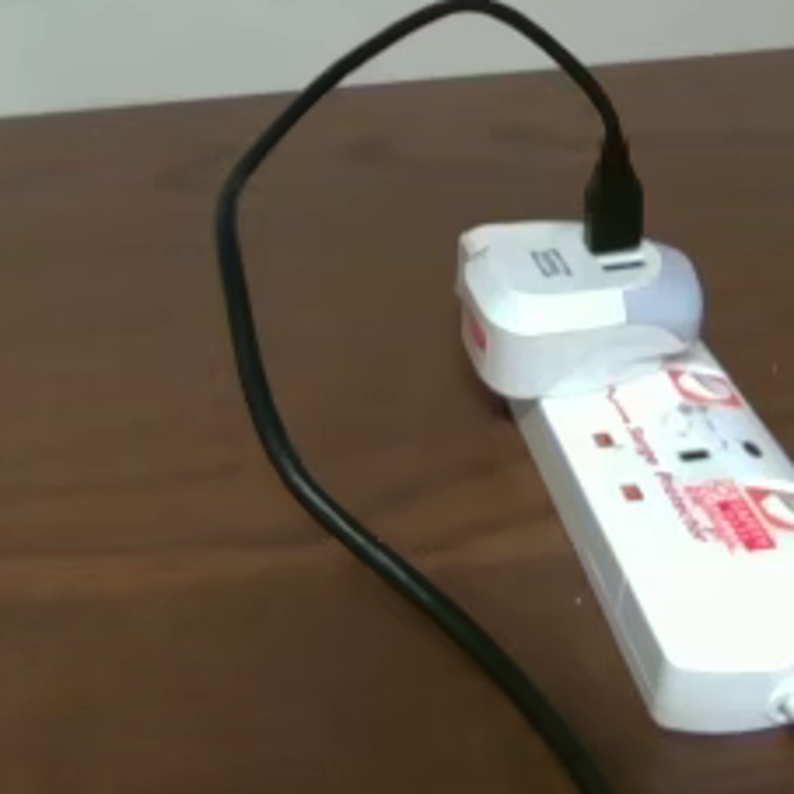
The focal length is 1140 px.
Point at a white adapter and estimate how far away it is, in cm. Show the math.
Position in the image: (571, 313)
Opposite edges: (464, 315), (701, 296)
Size in pixels = sqrt((701 - 464)**2 + (315 - 296)**2) = 238 px
True size ~ 7.1 cm
Distance from the camera = focal length * true size / size in pixels = 1140 * 7.1 / 238 = 34.0 cm
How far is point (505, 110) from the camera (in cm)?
57.5
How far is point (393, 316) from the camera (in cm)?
42.5
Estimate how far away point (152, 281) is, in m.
0.461
